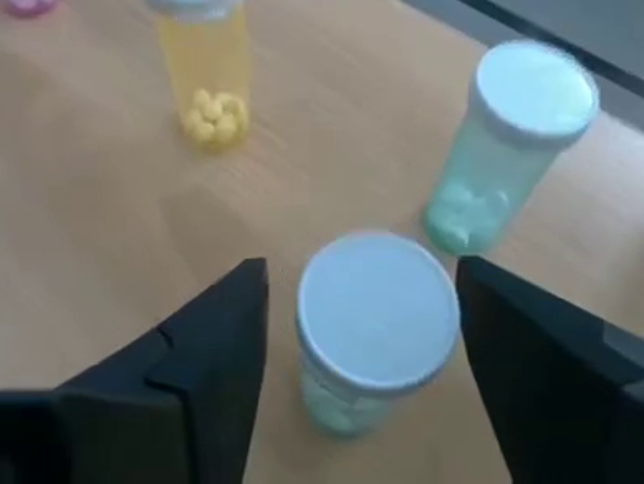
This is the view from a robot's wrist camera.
To grasp the white cap near column 378, row 317, what opening width is needed?
(A) 0.014 m
(B) 0.008 m
(C) 0.025 m
(D) 0.045 m
Answer:
(C)
